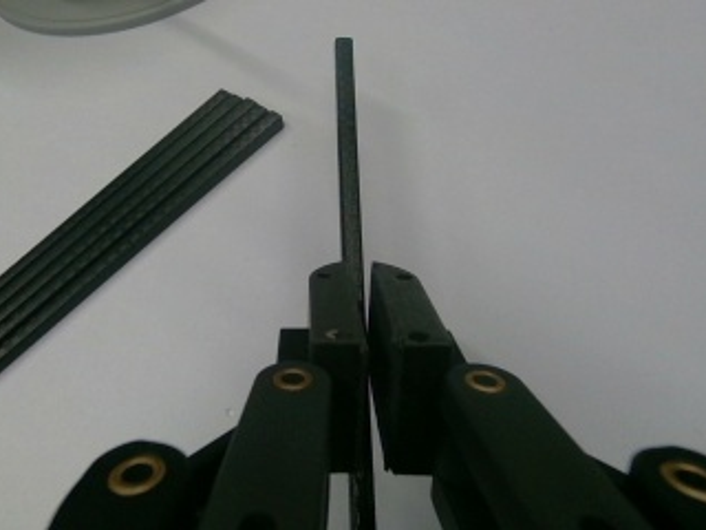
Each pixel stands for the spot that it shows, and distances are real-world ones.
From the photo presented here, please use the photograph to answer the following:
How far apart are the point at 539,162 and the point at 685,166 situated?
46mm

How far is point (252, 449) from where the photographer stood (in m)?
0.06

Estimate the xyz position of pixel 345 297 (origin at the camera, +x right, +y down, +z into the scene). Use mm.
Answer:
(-2, 6, 89)

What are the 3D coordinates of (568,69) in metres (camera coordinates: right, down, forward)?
(0.085, -0.077, 0.197)

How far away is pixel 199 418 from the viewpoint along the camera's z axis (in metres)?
0.13

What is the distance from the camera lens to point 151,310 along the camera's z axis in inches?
5.82

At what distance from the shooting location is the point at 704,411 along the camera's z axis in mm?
130

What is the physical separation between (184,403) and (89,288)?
0.174 feet

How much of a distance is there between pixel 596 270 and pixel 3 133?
234 millimetres

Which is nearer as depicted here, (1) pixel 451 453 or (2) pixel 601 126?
(1) pixel 451 453

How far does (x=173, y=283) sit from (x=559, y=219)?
0.13 metres

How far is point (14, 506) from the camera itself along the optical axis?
0.12m

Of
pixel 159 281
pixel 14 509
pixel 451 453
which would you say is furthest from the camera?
pixel 159 281

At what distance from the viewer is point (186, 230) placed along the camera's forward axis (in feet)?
0.54

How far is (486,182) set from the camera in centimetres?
17.0

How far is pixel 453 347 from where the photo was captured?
0.08 meters

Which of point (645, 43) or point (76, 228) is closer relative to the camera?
point (76, 228)

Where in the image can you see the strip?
(347,155)
